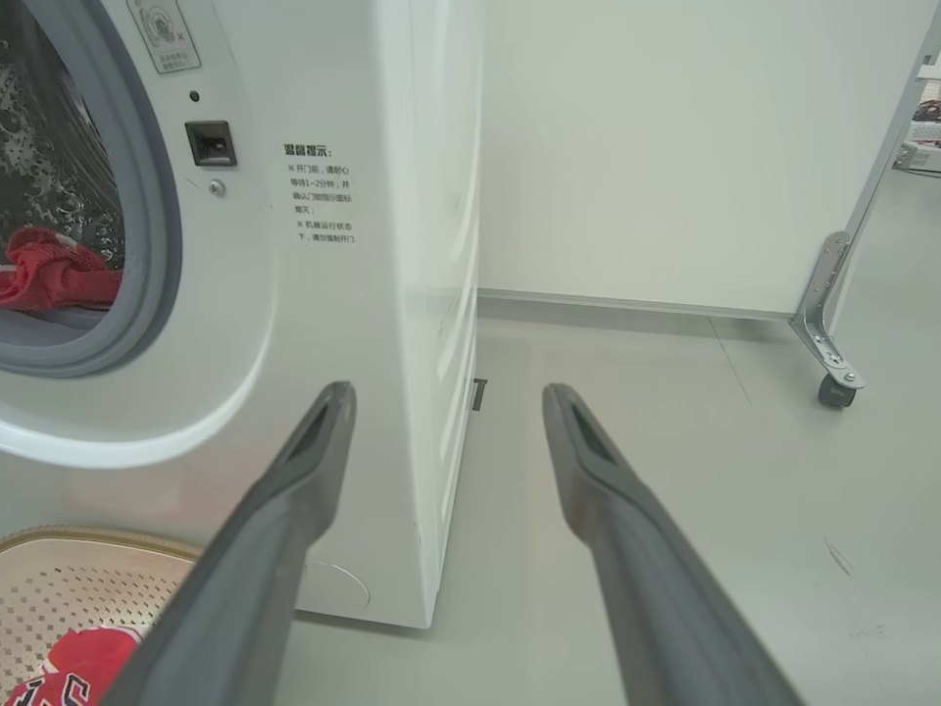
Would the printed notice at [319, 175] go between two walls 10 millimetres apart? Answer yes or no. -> no
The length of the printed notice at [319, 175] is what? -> It's about 44 millimetres long.
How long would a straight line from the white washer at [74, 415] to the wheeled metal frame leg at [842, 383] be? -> Around 956 millimetres.
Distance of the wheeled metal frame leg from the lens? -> Looks like 707 millimetres.
